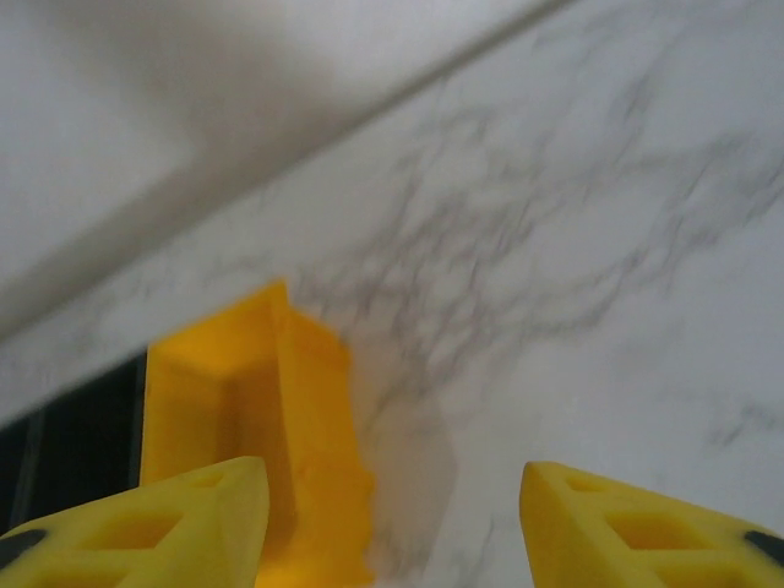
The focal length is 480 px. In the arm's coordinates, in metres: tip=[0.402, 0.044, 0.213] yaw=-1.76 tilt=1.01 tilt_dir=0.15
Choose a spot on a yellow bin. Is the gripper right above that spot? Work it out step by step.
Yellow bin: pixel (245, 392)
Spot straight below the gripper: (573, 531)
Offset right in the picture ≈ -0.233 m
Offset up in the picture ≈ 0.103 m
Picture right, in the arm's axes = (cos(yaw), sin(yaw)) = (cos(-1.76), sin(-1.76)) = (-0.188, -0.982)
Picture up, in the arm's axes = (-sin(yaw), cos(yaw)) = (0.982, -0.188)
Move = offset right × picture right + offset up × picture up = -0.233 × (-0.188, -0.982) + 0.103 × (0.982, -0.188) = (0.145, 0.209) m
New position = tip + move = (0.402, 0.044) + (0.145, 0.209) = (0.547, 0.253) m
Length of the move = √(0.145² + 0.209²) = 0.254 m
Lined up (within 0.02 m)? 0.254 ≥ 0.02, so no
